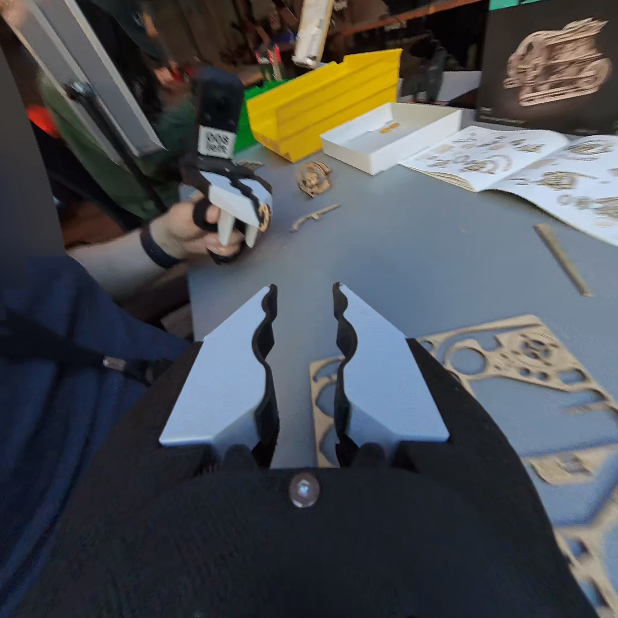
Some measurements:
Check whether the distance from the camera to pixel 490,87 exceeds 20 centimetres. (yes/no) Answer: yes
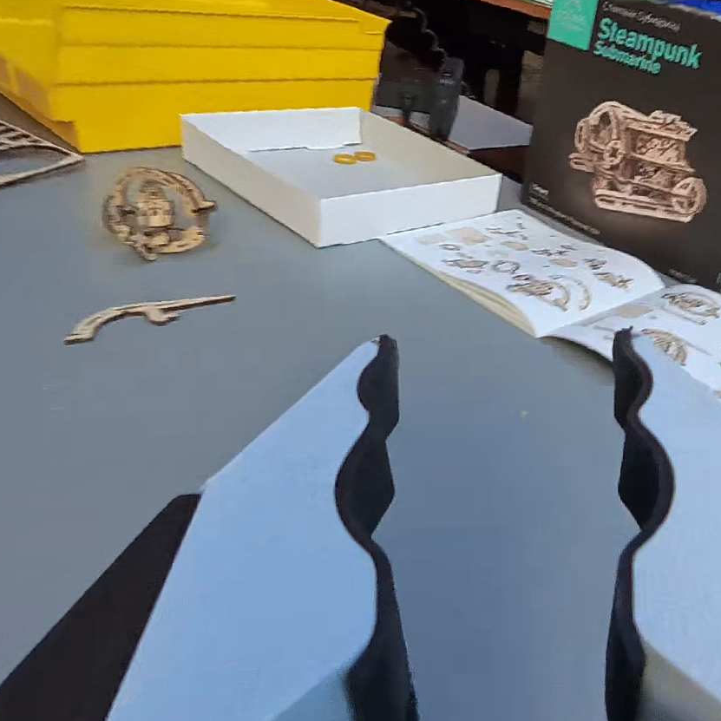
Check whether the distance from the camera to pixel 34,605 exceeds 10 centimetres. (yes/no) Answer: yes
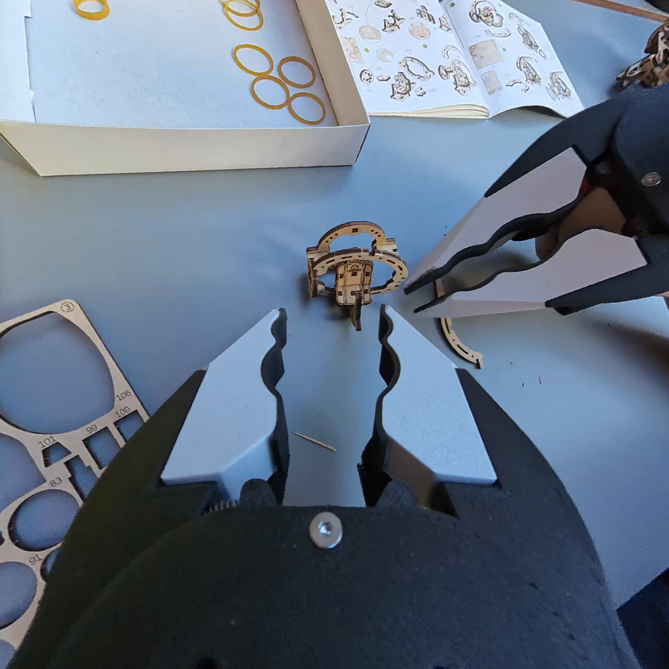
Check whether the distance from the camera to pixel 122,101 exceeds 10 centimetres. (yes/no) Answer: yes
